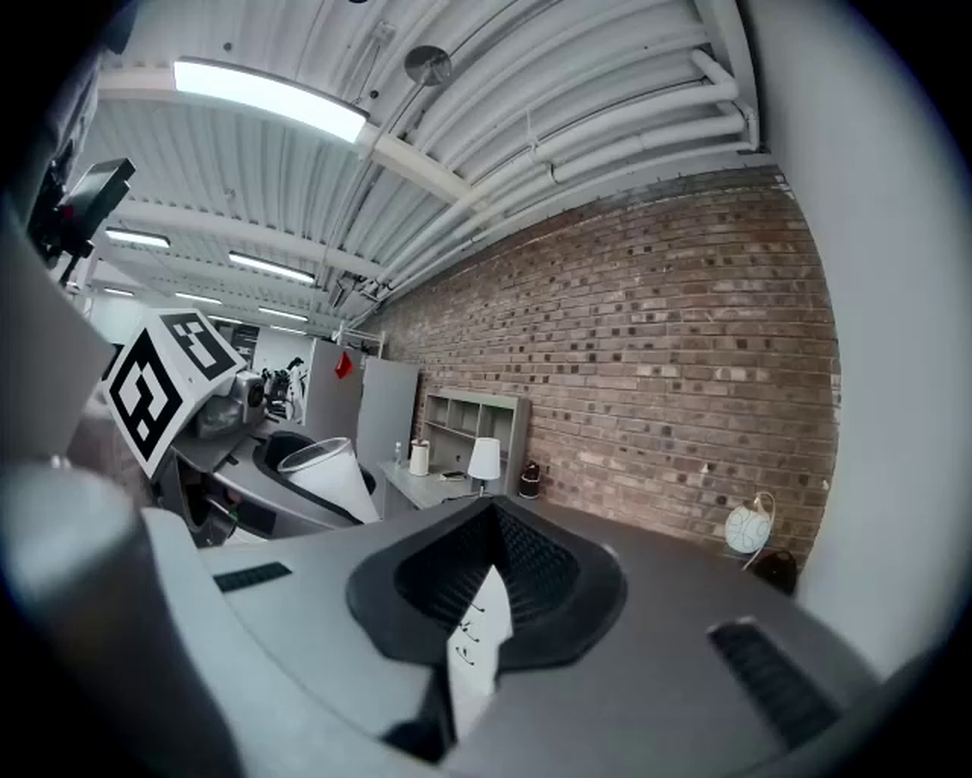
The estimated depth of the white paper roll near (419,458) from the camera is 140.1 centimetres.
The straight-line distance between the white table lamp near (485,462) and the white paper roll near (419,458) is 58.0 centimetres.
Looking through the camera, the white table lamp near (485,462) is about 102.6 centimetres away.
